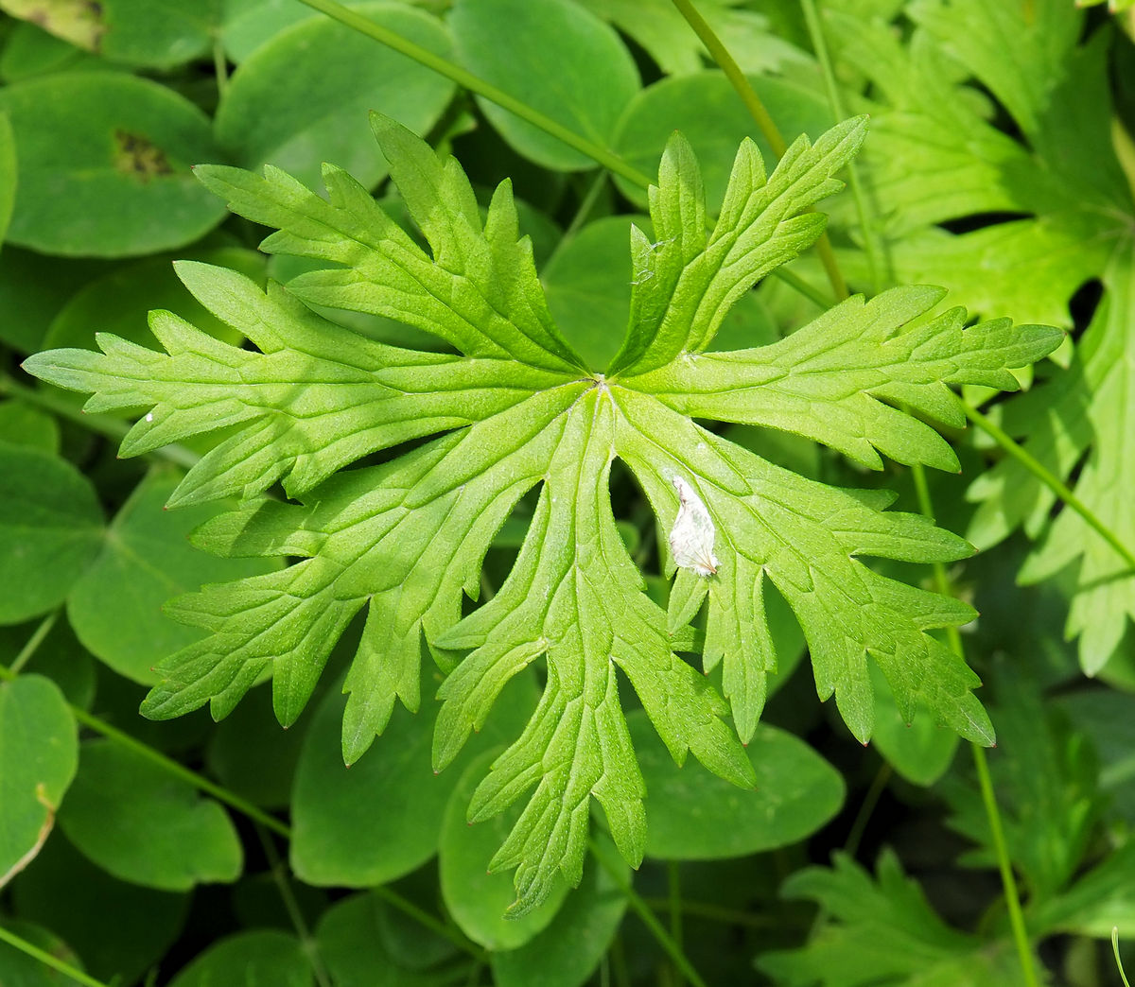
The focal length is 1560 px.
I'm curious how wide the large palmate leaf at pixel [567, 458] is. Answer: 4.2 inches
Determine the physical width of the blurred leaf at pixel [380, 793]. Answer: 1.0 inches
So how long's the blurred leaf at pixel [380, 793]? Answer: 1.6 inches
How far into the scene is the blurred leaf at pixel [380, 793], counting from the camera? Answer: 8.1 inches
